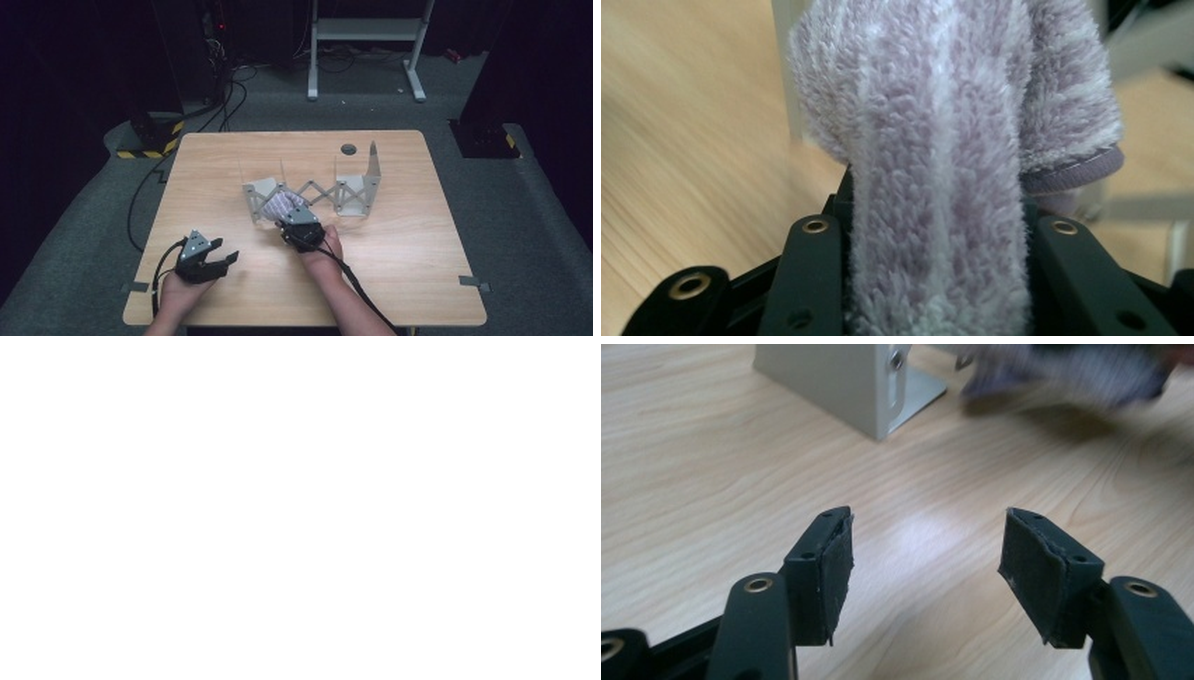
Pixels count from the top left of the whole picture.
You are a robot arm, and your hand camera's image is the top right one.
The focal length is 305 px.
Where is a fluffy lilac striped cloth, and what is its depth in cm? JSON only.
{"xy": [937, 174], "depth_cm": 6.3}
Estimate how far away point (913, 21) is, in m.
0.070
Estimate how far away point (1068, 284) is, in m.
0.057
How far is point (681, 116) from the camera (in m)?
0.176
